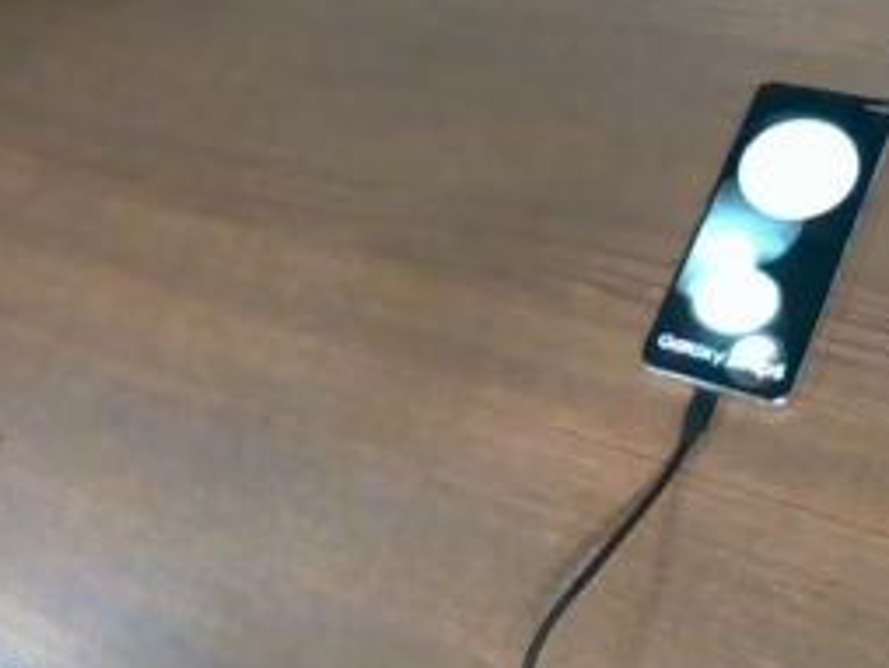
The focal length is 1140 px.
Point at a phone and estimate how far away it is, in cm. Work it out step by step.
Location: (740, 309)
Edges: (704, 210), (841, 263)
Size in pixels = √((841 − 704)² + (263 − 210)²) = 147 px
Physical size ≈ 7.1 cm
Distance from the camera = focal length × physical size ÷ size in pixels = 1140 × 7.1 ÷ 147 = 55.1 cm
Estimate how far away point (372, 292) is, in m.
0.580
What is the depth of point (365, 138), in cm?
63.4
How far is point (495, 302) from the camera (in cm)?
55.8
